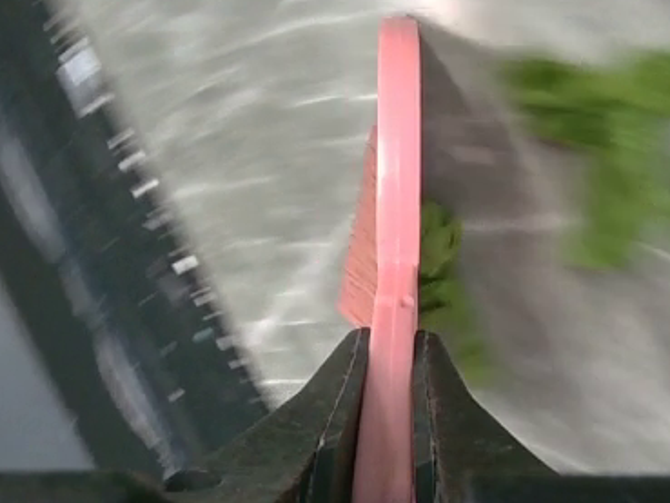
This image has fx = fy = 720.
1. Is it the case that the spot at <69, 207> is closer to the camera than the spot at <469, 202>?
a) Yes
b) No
b
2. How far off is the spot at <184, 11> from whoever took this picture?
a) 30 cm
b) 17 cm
a
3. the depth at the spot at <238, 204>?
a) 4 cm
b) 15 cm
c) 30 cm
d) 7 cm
c
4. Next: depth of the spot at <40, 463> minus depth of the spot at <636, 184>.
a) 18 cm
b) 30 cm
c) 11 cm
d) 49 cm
a
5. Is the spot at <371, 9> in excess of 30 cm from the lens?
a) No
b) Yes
a
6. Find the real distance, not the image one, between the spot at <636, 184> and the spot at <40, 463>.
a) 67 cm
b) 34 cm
b
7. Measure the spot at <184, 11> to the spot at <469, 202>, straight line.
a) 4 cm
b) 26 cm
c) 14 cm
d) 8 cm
c
